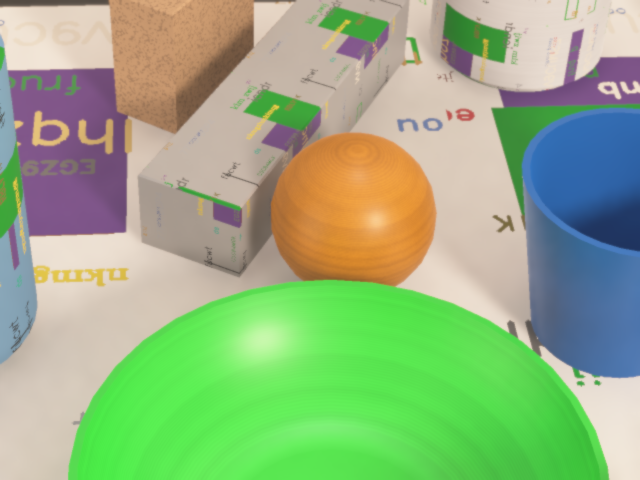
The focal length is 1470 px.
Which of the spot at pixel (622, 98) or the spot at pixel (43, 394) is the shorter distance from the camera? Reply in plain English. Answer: Comparing the spot at pixel (622, 98) and the spot at pixel (43, 394), the smaller distance from the camera belongs to the spot at pixel (43, 394).
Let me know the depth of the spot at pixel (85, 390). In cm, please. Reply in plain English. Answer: The spot at pixel (85, 390) appears at a camera distance of 56.1 centimetres.
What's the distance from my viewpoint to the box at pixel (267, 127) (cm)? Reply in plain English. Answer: The camera is separated from the box at pixel (267, 127) by 62.4 centimetres.
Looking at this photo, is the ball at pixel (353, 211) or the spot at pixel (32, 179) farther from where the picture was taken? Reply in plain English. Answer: Of the ball at pixel (353, 211) and the spot at pixel (32, 179), the more remote from the camera is the spot at pixel (32, 179).
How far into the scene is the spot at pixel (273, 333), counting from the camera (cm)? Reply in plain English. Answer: The estimated depth of the spot at pixel (273, 333) from the camera is 54.9 centimetres.
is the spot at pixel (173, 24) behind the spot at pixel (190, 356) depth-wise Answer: Yes
